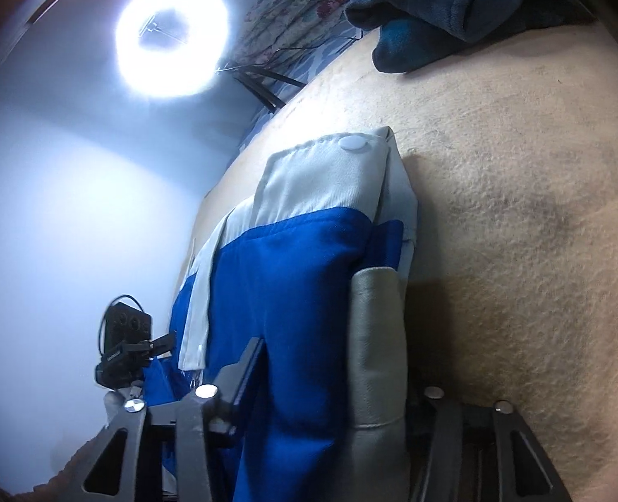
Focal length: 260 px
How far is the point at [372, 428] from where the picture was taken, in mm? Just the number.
67

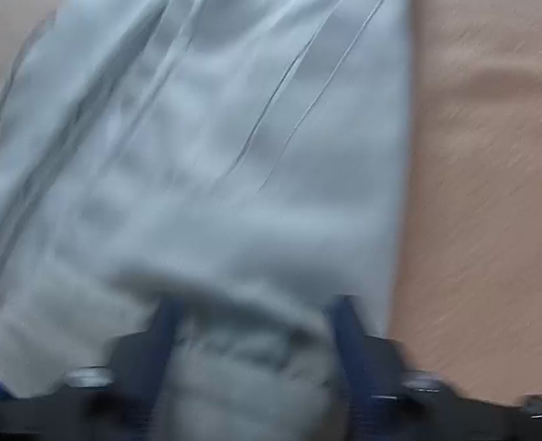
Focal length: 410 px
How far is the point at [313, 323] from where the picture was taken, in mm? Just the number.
146

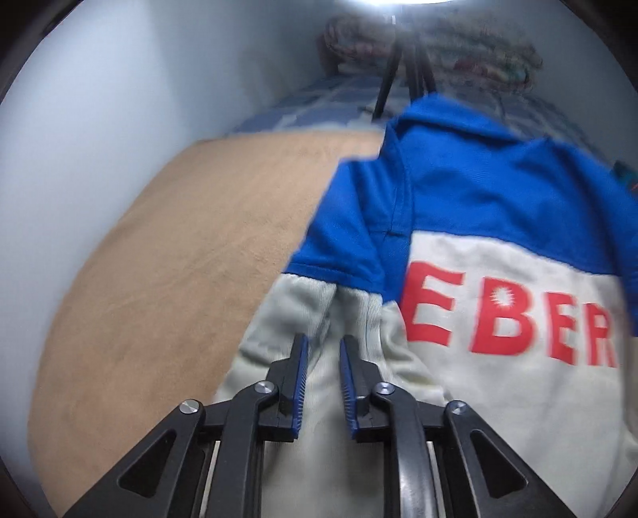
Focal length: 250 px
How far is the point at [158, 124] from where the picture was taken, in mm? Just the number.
302

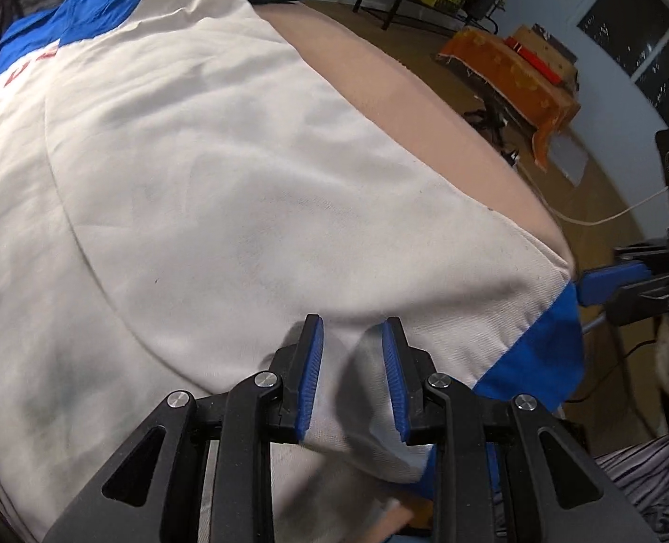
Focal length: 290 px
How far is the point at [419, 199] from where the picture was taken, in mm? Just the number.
158

